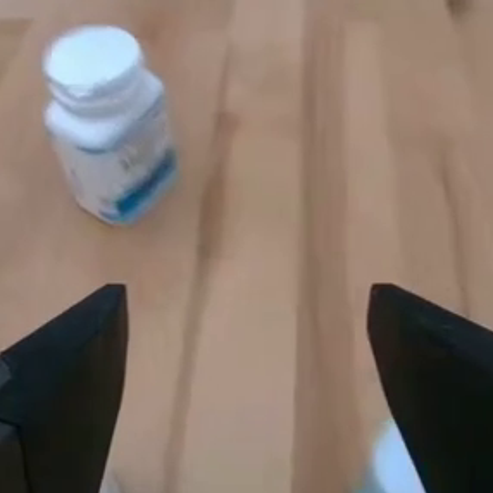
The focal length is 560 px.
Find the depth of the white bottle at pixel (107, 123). Its depth is about 8.9 in.
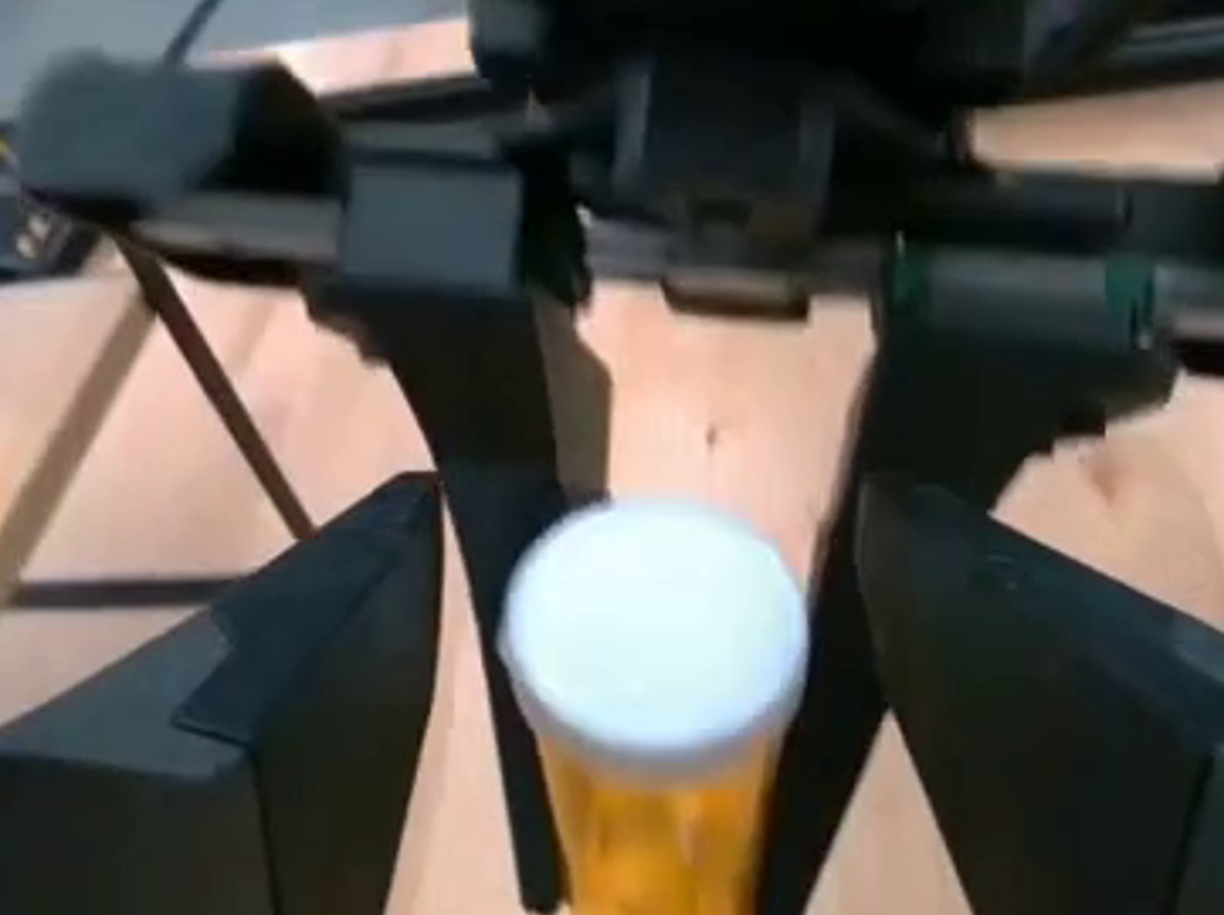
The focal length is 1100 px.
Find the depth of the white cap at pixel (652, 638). Its depth is about 3.8 in.
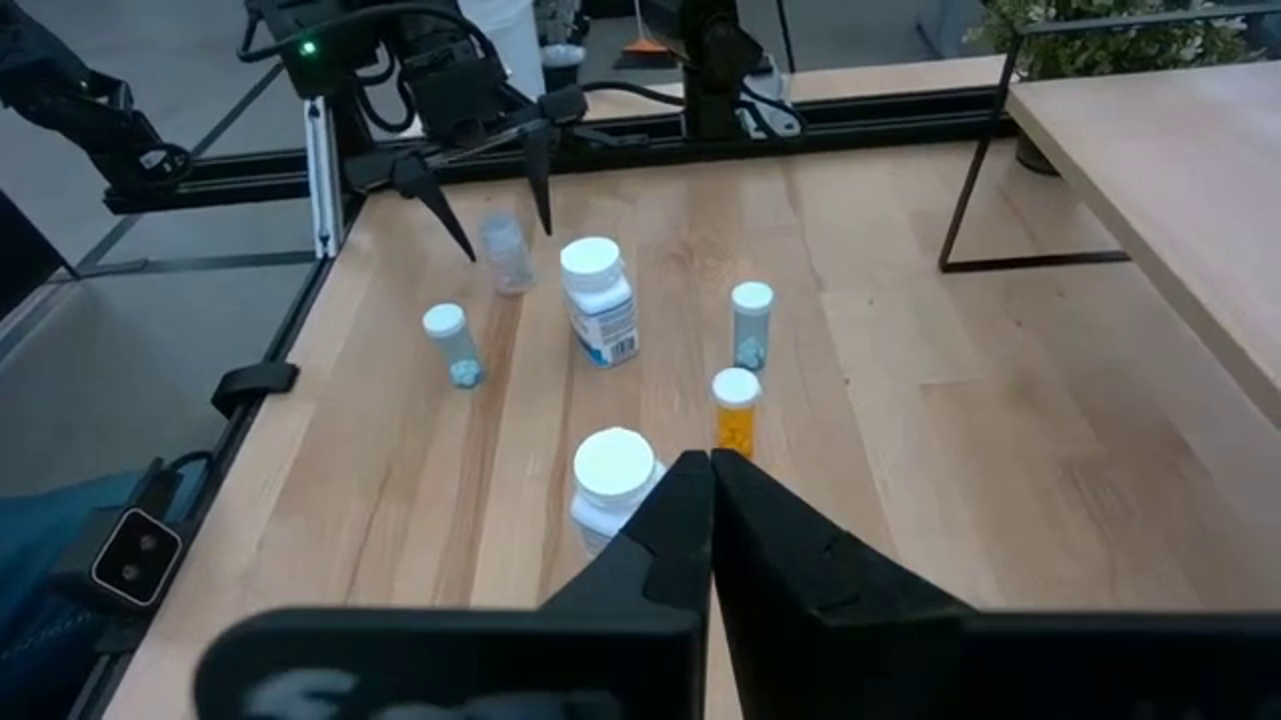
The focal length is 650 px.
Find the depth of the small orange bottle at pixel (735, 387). Its depth is about 14.5 in.
